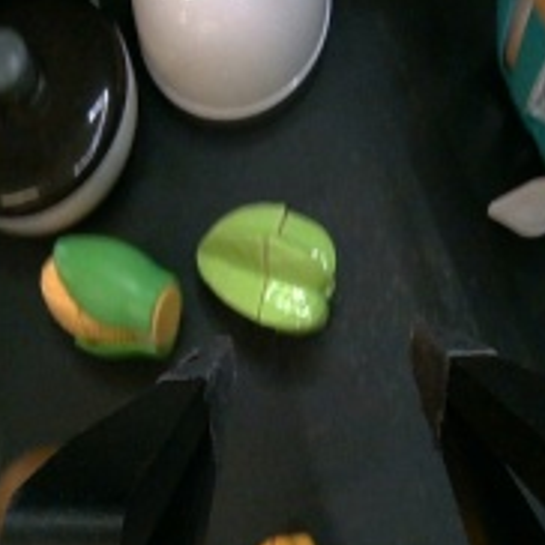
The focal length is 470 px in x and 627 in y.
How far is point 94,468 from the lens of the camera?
82 mm

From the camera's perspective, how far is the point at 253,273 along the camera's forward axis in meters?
0.241

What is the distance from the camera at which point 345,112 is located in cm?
29.1

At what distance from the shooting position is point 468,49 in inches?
11.54

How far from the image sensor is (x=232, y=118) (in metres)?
0.286

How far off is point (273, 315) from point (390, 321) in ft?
0.225

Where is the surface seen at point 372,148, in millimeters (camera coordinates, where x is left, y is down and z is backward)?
(-61, -56, -283)

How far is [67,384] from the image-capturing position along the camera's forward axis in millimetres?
267

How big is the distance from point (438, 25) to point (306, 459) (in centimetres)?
22.0

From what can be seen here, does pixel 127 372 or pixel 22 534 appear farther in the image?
pixel 127 372

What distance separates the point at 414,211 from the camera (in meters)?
0.270

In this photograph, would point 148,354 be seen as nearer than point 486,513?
No

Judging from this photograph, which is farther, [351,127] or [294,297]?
[351,127]

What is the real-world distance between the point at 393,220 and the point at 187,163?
0.417 feet

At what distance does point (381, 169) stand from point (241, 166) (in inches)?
3.33

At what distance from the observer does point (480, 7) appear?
300mm

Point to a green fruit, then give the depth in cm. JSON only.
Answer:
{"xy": [276, 265], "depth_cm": 23.6}

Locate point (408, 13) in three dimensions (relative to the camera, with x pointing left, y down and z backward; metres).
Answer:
(-0.089, -0.126, -0.304)
